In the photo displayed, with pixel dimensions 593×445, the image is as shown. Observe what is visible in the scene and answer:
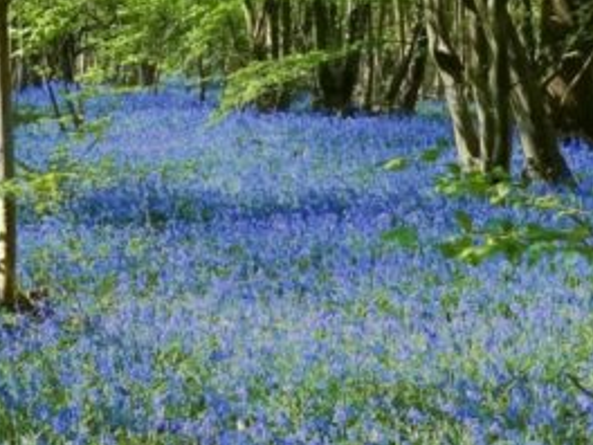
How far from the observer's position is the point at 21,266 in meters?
9.81

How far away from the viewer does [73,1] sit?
49.0 ft

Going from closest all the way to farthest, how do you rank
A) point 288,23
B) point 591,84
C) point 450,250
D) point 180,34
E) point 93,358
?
1. point 450,250
2. point 93,358
3. point 591,84
4. point 288,23
5. point 180,34

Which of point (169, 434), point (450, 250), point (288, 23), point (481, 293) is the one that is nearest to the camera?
point (450, 250)

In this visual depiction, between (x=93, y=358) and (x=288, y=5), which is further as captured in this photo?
(x=288, y=5)

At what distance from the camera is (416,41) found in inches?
922

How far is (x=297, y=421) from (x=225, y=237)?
5.08 meters

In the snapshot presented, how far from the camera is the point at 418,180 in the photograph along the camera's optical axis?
13493 millimetres

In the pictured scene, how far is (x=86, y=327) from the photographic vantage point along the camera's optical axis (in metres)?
7.43

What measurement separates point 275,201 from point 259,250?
8.92 feet

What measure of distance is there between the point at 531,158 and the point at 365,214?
7.51 feet

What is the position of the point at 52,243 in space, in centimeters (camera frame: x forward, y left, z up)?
(1074, 202, -18)

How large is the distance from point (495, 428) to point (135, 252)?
17.0 ft

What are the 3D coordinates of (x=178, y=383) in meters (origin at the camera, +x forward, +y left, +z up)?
(6.12, 0.56, -0.76)

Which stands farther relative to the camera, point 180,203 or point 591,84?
point 591,84

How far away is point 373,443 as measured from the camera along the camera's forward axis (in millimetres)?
5229

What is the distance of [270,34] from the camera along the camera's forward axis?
24770mm

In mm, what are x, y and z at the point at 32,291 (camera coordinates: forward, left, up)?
(8652, 1765, -458)

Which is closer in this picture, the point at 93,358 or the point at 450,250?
the point at 450,250

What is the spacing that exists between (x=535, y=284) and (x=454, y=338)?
1.57 metres

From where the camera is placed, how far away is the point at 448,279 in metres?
8.57

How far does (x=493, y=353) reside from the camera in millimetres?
6511

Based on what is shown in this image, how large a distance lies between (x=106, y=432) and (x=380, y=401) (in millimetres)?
1215
